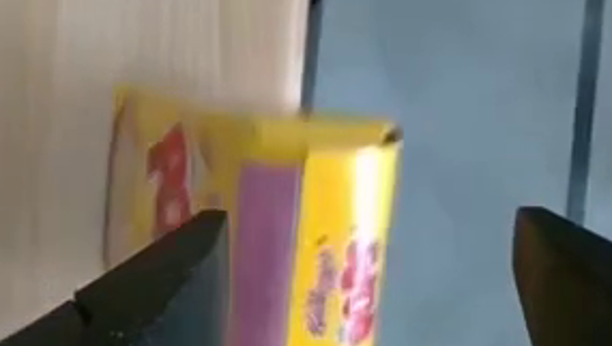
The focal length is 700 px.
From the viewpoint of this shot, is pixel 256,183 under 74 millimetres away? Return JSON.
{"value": false}
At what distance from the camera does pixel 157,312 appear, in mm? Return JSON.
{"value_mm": 72}
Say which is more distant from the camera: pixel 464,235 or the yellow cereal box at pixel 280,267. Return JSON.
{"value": "pixel 464,235"}
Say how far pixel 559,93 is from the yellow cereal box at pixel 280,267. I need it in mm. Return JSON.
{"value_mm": 1695}
